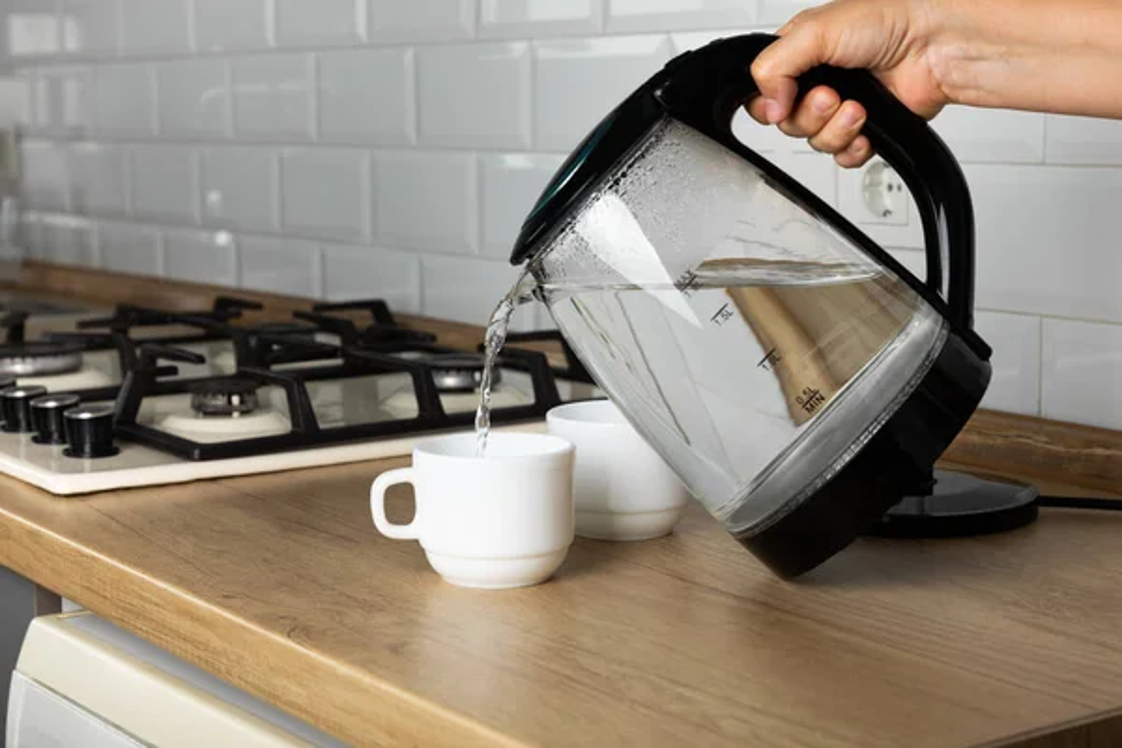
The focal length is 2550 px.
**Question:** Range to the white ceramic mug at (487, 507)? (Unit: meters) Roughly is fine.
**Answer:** 1.2

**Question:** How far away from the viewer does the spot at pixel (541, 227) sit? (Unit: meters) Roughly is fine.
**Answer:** 1.2

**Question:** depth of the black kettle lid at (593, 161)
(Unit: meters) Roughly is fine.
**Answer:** 1.2

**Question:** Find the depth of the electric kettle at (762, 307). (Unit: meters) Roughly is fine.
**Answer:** 1.2

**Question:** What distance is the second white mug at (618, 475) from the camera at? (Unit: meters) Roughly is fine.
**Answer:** 1.3

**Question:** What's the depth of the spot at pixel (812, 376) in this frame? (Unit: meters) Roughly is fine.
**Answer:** 1.2

